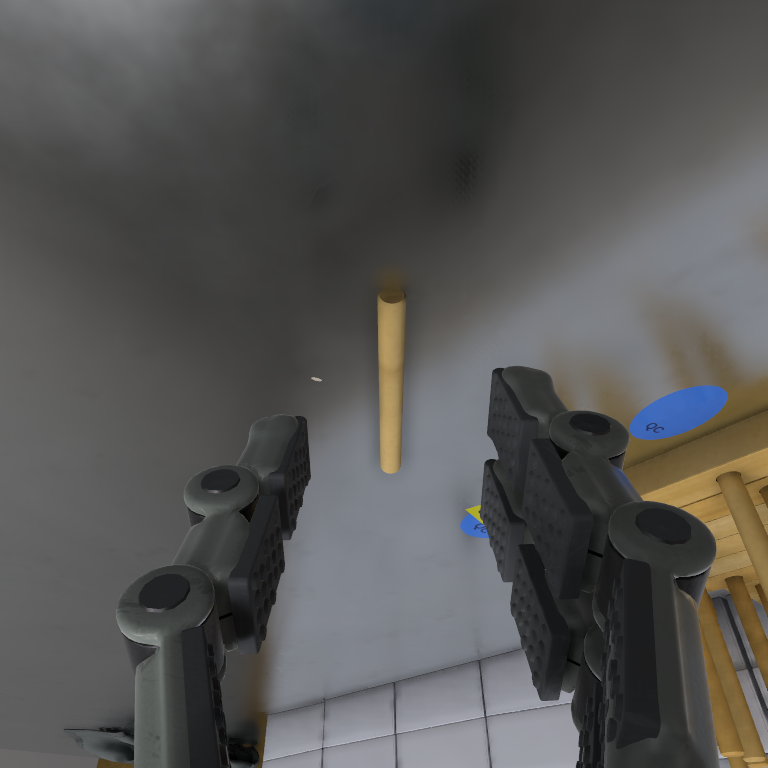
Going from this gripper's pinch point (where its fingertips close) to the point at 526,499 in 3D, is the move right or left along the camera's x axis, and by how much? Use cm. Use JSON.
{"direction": "right", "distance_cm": 2.4}

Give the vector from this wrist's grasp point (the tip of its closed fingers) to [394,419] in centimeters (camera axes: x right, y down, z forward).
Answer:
(0.1, -0.6, 8.3)

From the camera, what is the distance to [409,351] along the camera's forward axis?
210mm

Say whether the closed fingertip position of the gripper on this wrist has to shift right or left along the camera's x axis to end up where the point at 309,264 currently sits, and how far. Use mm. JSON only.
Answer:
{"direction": "left", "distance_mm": 26}

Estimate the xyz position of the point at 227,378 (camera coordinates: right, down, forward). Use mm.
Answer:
(-58, -2, 221)

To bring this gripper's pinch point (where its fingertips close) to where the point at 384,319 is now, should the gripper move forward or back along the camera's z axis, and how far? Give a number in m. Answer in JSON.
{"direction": "forward", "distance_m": 0.042}

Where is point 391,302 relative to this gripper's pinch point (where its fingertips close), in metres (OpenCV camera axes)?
(-0.001, -0.044, 0.037)

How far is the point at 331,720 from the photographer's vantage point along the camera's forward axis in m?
0.612

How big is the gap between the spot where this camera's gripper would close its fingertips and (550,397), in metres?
0.040

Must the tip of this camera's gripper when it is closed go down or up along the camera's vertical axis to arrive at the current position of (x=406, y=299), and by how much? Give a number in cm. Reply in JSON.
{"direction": "up", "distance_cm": 4.7}

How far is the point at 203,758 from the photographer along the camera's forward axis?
7.2cm

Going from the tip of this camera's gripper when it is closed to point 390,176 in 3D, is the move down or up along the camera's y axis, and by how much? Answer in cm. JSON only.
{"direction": "up", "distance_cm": 7.4}

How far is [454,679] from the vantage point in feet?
1.729

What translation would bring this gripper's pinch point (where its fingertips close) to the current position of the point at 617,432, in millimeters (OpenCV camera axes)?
(41, -10, -32)

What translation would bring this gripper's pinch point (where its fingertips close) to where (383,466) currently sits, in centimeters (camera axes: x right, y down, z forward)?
(-0.4, 1.6, 11.1)

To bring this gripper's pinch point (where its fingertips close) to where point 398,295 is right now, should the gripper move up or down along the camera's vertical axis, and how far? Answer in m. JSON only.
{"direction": "up", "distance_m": 0.047}

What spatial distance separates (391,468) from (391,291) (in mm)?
95

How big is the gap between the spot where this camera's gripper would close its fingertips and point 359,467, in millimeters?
128
